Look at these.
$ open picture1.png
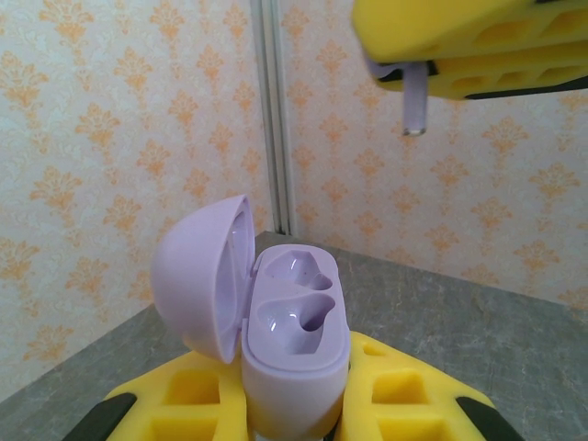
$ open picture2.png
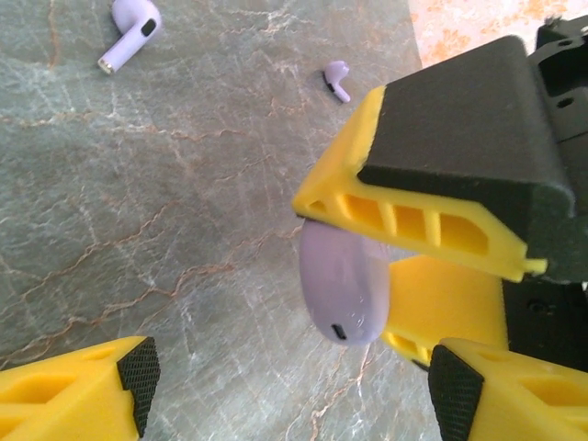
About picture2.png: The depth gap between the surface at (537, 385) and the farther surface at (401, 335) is 0.056 m.
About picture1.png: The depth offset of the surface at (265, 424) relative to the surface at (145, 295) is -0.508 m.
